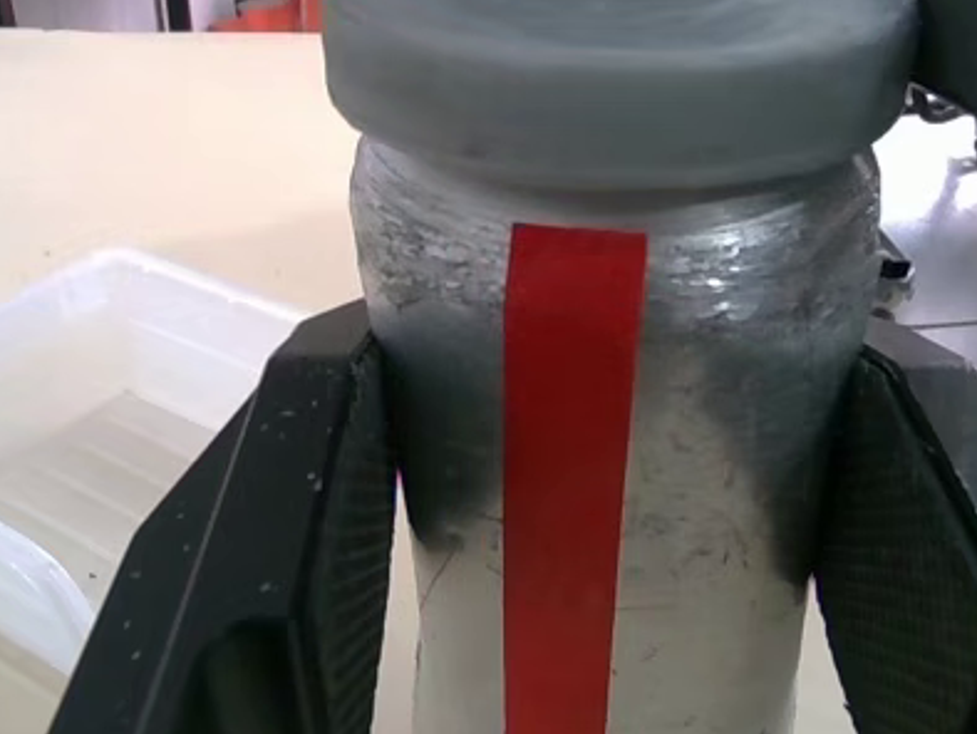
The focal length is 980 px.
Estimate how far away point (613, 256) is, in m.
0.068
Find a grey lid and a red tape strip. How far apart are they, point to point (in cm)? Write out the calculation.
Grey lid: pixel (593, 50), depth ≈ 6.3 cm
Red tape strip: pixel (579, 281), depth ≈ 6.9 cm
Difference in the image plane ≈ 1.5 cm
Depth difference = 6.9 - 6.3 = 0.6 cm
Distance = √(difference in the image plane² + depth difference²) = √(1.5² + 0.6²) = 1.6 cm
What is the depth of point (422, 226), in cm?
7.3
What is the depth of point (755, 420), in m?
0.074
